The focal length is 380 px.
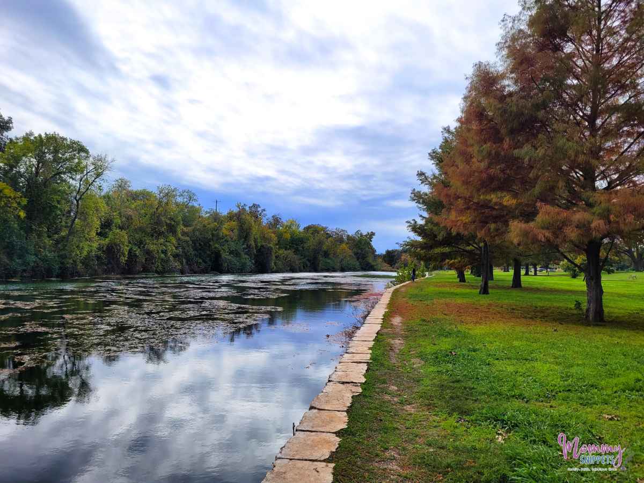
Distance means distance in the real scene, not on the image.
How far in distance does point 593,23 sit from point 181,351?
12.8 meters

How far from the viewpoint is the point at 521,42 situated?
10.3m

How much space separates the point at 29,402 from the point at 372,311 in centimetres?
960

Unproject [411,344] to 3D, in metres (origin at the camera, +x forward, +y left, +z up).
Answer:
(7.50, -1.75, -2.01)

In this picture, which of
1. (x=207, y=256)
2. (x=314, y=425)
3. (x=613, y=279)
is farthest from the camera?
(x=207, y=256)

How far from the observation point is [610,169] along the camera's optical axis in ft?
31.4

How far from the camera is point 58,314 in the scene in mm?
11555

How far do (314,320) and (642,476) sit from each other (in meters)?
9.52

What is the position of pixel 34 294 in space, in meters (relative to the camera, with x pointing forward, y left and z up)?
(17.42, 13.08, -2.43)

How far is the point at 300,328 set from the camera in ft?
34.0

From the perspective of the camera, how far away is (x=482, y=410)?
13.0 feet

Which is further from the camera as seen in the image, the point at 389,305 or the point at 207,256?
the point at 207,256

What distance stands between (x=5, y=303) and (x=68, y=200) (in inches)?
898

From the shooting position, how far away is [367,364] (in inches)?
234

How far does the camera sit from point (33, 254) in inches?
1128

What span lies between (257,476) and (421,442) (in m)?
1.44

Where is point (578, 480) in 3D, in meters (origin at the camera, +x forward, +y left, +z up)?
(2.65, -1.77, -1.65)

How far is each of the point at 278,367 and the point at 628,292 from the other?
2227 centimetres

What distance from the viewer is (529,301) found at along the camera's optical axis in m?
15.6

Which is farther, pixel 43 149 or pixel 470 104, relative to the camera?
pixel 43 149

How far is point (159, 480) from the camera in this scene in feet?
10.3

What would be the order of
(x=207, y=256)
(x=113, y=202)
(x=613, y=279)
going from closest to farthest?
1. (x=613, y=279)
2. (x=113, y=202)
3. (x=207, y=256)

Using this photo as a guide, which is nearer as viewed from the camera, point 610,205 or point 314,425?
point 314,425
